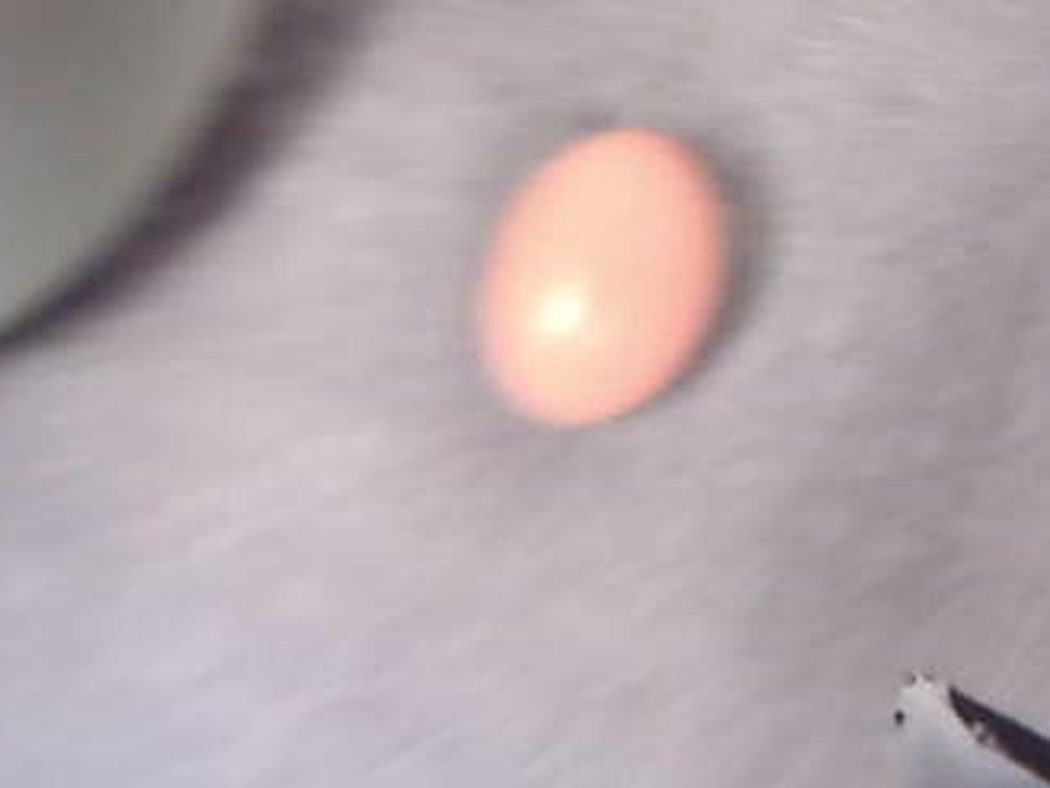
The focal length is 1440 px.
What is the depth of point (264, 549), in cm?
31.4
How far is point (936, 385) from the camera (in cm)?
28.6
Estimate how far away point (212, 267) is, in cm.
33.3
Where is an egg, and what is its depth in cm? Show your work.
Position in the image: (600, 299)
Opposite edges: (601, 136), (601, 421)
Apparent size = 421 - 136 = 285 px
Real size ≈ 5.6 cm
Depth = focal length * real size / apparent size = 1440 * 5.6 / 285 = 28.3 cm
